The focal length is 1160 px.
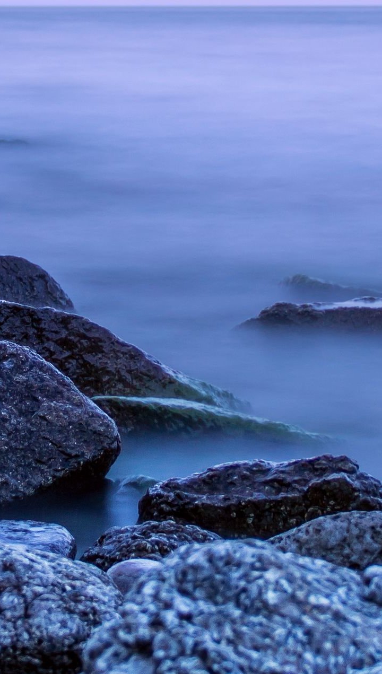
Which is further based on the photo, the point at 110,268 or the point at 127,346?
the point at 110,268

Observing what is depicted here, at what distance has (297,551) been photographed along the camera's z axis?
411 cm

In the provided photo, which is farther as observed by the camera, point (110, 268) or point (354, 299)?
point (110, 268)

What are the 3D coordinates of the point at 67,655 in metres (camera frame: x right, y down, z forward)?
(-0.32, 0.82, 3.04)

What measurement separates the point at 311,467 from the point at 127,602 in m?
2.79

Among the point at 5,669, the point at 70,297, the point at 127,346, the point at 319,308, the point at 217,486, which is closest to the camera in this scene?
the point at 5,669

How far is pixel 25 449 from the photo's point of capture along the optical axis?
18.3 feet

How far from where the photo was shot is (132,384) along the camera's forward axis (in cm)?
706

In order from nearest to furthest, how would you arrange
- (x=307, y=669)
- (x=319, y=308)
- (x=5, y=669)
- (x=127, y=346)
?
(x=307, y=669) < (x=5, y=669) < (x=127, y=346) < (x=319, y=308)

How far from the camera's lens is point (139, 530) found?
15.5 ft

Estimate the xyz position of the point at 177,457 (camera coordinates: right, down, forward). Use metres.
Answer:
(-0.08, 0.67, 6.48)

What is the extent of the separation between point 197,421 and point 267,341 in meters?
2.43

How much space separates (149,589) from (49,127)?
19885 mm

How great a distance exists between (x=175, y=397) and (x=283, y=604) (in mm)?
4706

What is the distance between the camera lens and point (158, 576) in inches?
101

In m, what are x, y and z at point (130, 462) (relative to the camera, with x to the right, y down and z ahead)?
(-0.33, 0.68, 6.33)

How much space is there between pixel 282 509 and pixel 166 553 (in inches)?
28.3

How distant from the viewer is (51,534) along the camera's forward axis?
14.9 ft

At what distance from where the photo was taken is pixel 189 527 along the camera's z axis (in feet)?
15.6

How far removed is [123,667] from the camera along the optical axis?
2.36 meters

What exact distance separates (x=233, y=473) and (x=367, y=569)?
2.53m

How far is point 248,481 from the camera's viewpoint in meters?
5.19

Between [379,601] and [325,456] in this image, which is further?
[325,456]
